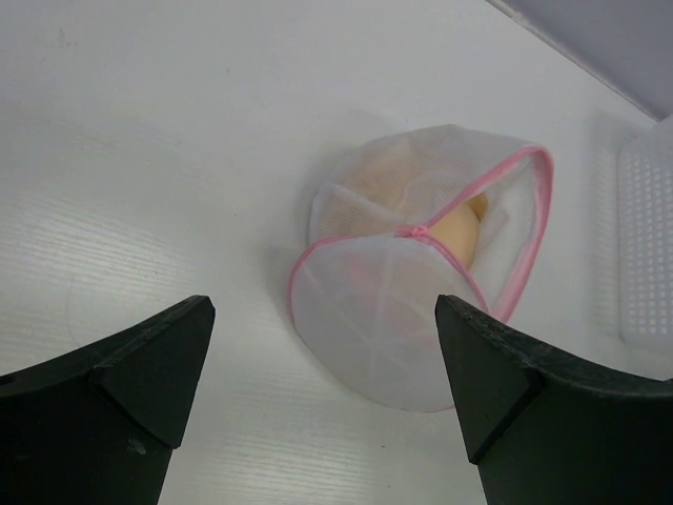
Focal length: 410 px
**Distance from the end of the fingers to the laundry bag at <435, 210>, please.**
158 millimetres

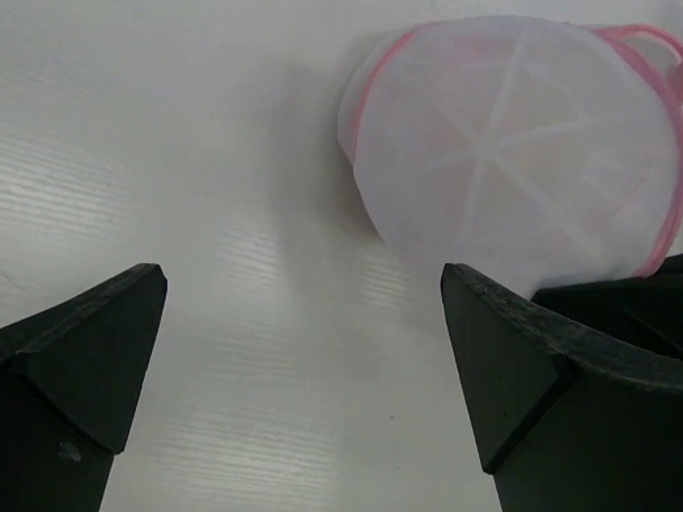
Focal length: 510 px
**Distance from the end of the fingers to the bag at <517, 146>, please.**
137 millimetres

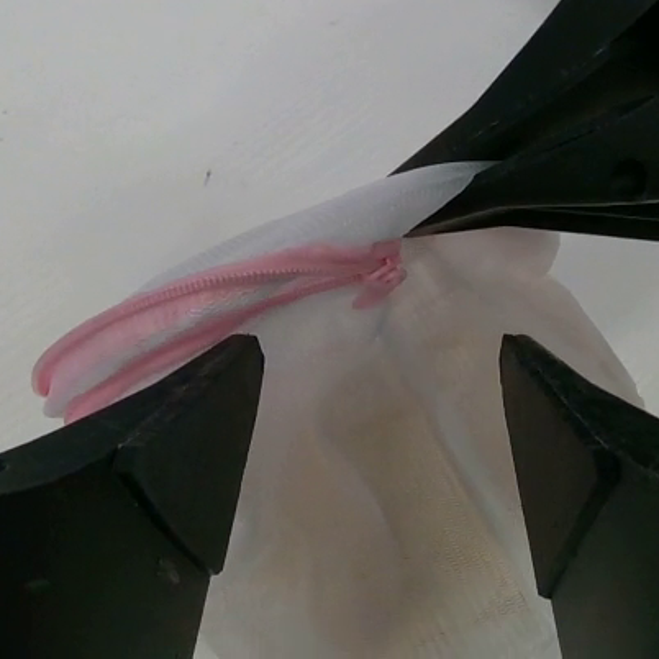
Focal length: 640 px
**Distance from the end of the fingers to the bag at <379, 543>, please.**
174 millimetres

